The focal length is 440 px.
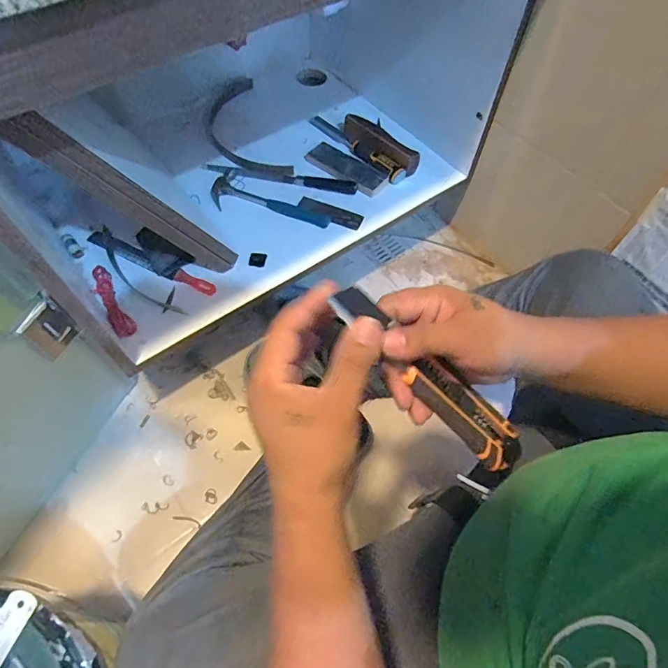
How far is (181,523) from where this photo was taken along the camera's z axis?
74.5 cm

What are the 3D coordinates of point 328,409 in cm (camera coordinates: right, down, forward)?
(-0.4, 4.5, 26.1)

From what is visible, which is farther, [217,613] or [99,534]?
[99,534]

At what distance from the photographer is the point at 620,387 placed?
34.6 cm

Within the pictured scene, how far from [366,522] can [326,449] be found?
1.750 ft

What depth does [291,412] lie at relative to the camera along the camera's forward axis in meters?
0.267

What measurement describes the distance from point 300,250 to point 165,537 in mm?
553

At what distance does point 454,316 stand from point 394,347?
4.9cm

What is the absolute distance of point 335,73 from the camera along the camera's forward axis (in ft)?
3.660

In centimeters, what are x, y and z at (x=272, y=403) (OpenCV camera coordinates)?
(-3.8, 4.3, 27.2)

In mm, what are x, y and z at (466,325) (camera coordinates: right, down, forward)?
(95, -6, 314)

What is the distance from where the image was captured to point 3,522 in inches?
28.52

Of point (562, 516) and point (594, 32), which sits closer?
point (562, 516)

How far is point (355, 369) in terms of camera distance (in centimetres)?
26.1

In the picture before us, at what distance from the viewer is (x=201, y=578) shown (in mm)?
459

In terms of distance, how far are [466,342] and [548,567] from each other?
14.9 centimetres

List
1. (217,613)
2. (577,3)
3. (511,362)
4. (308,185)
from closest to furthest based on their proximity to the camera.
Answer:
(511,362)
(217,613)
(577,3)
(308,185)

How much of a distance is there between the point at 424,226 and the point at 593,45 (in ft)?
1.539

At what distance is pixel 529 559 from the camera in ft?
0.945

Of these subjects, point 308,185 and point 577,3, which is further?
point 308,185

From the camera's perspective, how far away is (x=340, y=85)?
1139 mm

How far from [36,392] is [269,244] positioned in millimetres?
520

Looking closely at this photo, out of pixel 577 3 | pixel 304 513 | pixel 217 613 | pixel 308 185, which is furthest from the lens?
pixel 308 185
